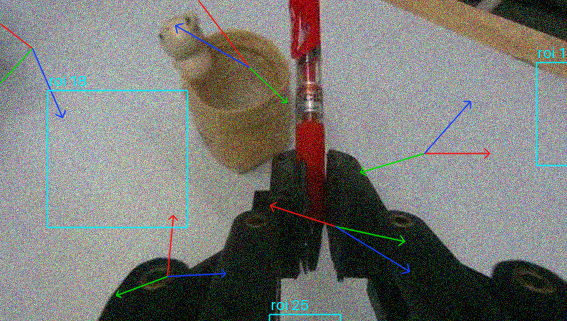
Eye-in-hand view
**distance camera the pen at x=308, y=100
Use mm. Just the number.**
107

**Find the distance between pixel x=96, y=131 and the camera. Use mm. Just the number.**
259

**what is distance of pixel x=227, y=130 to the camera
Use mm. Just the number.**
182

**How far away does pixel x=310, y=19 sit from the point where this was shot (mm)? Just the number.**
115

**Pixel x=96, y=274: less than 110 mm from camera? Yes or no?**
No

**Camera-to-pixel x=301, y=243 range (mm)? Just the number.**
82

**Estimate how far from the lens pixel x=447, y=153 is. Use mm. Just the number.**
244

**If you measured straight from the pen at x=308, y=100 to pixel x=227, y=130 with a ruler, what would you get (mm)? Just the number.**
87

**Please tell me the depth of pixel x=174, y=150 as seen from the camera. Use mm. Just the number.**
248

